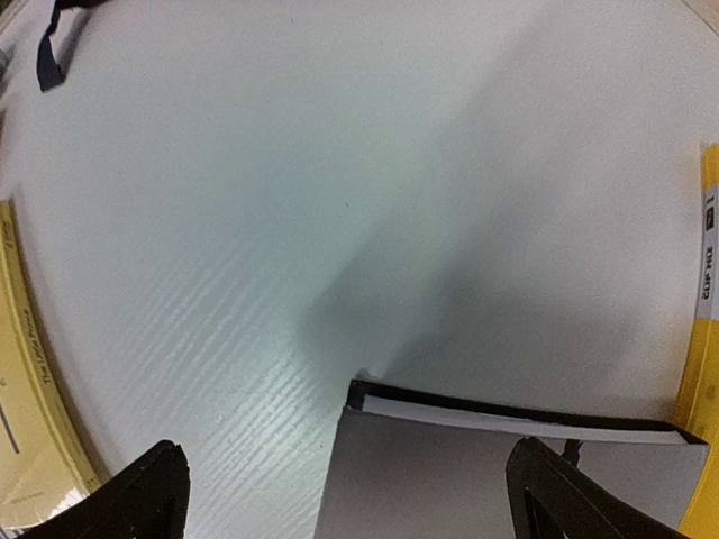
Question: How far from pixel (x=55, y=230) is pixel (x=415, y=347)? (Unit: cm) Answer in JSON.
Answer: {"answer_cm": 22.1}

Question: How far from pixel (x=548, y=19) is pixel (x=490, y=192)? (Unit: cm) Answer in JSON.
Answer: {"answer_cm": 11.2}

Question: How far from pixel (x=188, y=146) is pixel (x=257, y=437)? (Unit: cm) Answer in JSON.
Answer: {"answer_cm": 15.1}

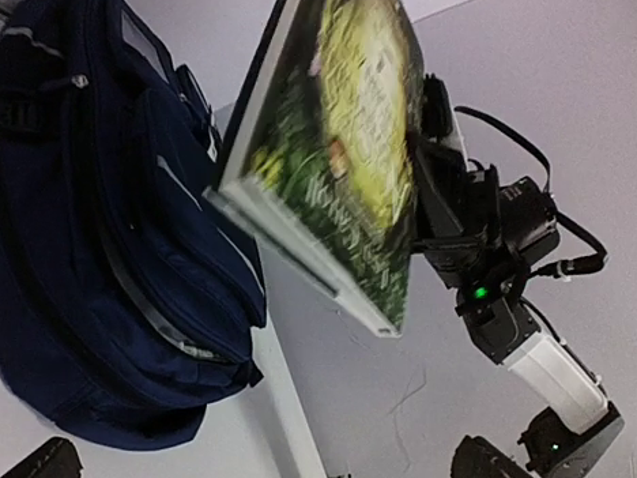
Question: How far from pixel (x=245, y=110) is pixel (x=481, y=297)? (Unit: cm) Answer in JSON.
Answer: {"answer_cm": 29.9}

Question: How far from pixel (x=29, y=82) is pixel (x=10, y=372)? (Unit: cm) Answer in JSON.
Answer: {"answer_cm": 22.5}

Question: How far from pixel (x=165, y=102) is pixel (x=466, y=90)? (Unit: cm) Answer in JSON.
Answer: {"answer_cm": 61.4}

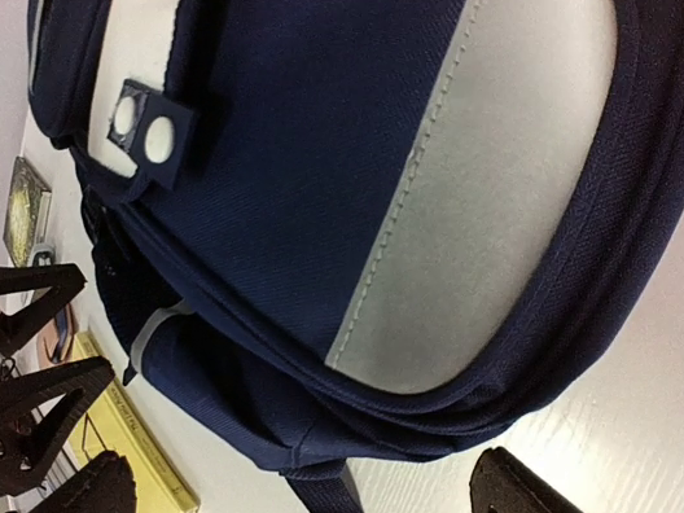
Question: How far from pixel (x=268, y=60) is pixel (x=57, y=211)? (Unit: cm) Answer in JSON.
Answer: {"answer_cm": 46.9}

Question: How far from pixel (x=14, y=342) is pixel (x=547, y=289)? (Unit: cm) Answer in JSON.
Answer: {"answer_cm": 25.7}

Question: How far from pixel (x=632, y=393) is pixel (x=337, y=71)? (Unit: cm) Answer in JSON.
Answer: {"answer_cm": 14.6}

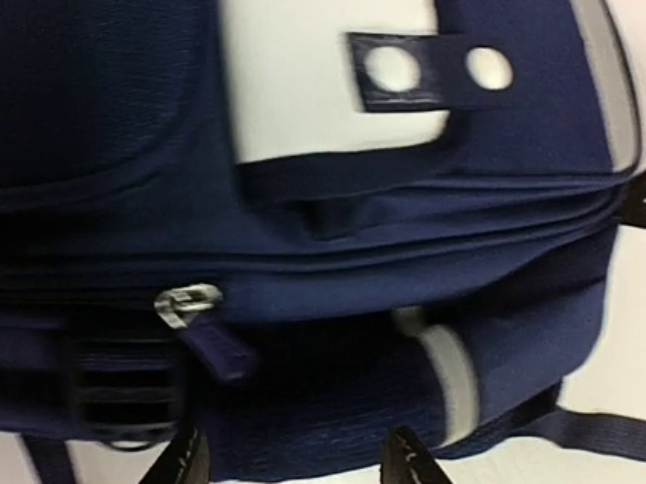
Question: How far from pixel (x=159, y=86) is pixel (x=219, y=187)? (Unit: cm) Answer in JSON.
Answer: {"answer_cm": 3.0}

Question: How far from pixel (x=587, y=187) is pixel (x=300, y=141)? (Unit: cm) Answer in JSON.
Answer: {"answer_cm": 11.6}

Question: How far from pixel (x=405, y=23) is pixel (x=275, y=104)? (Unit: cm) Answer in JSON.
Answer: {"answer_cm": 4.9}

